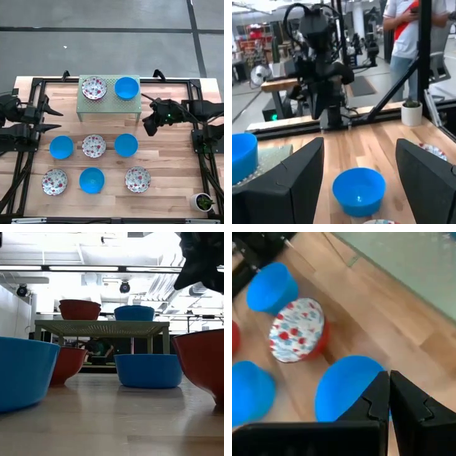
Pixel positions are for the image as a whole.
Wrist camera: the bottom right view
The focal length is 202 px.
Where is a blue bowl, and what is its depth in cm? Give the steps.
Location: (349, 387)
Endpoints: (314, 413), (368, 357)
Size in pixels = √((368 - 314)² + (413 - 357)²) = 78 px
Real size ≈ 11.2 cm
Distance from the camera = focal length × real size / size in pixels = 202 × 11.2 / 78 = 29.0 cm
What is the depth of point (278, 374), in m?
0.404
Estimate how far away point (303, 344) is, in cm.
38.7
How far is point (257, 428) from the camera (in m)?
0.034
